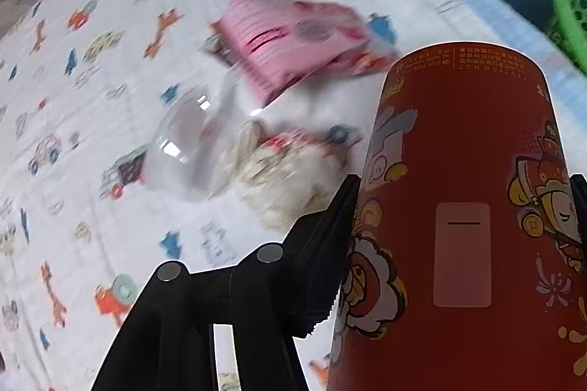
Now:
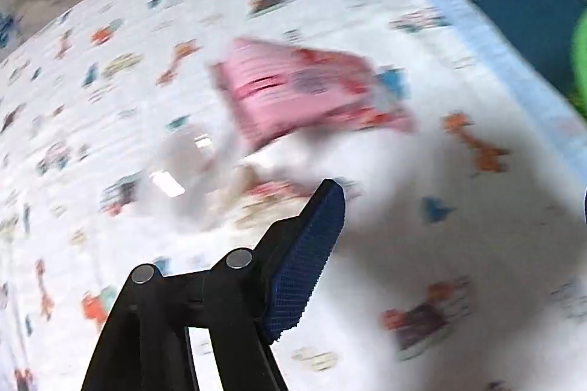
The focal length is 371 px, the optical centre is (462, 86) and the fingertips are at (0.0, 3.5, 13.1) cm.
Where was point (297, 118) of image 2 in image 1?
[305, 66]
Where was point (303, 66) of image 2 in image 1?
[303, 16]
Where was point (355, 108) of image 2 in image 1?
[355, 53]
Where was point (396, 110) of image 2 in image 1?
[391, 54]
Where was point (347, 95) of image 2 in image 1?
[348, 41]
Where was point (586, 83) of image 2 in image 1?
[565, 20]
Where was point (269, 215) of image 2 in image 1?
[281, 167]
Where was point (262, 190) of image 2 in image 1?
[274, 142]
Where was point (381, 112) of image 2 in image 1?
[378, 56]
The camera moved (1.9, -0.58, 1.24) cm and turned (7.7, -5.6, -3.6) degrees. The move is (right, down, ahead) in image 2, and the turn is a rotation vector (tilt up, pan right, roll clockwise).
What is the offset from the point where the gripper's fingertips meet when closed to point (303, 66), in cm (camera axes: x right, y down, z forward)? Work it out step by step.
Match in image 1: (303, 16)
Lens distortion: noticeable, but triangulation still works here
Without the rotation = (303, 16) rotated by (-7.7, 5.6, 3.6) degrees = (350, 60)
Disparity in x = 350 - 303 = 47 px
Pixels from centre = 350 - 462 = -112 px
Depth = (focal length * move right - pixels from centre * move ahead) / disparity = (371 * 1.9 - (-112) * 1.24) / 47 = (704.9 - (-138.88)) / 47 = 843.78 / 47 = 18.0 cm
Right of the camera ~ -8.2 cm
Down from the camera ~ -1.1 cm
Offset = (right, down, depth) - fingertips = (-8.2, -1.1, 18.0) - (0.0, 3.5, 13.1) = (-8.2, -4.6, 4.9) cm
Between the fingers? no
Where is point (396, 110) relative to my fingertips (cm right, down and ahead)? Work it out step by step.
Match in image 1: (391, 54)
Lens distortion: small
Without the rotation = (391, 54) rotated by (-7.7, 5.6, 3.6) degrees = (429, 101)
Disparity in x = 429 - 396 = 33 px
Pixels from centre = 429 - 462 = -33 px
Depth = (focal length * move right - pixels from centre * move ahead) / disparity = (371 * 1.9 - (-33) * 1.24) / 33 = (704.9 - (-40.92)) / 33 = 745.82 / 33 = 22.6 cm
Right of the camera = (x - centre x) * depth / focal length = (396 - 462) * 22.6 / 371 = -4.0 cm
Down from the camera = (y - centre y) * depth / focal length = (110 - 86) * 22.6 / 371 = 1.5 cm
Offset = (right, down, depth) - fingertips = (-4.0, 1.5, 22.6) - (0.0, 3.5, 13.1) = (-4.0, -2.0, 9.5) cm
Between the fingers? no
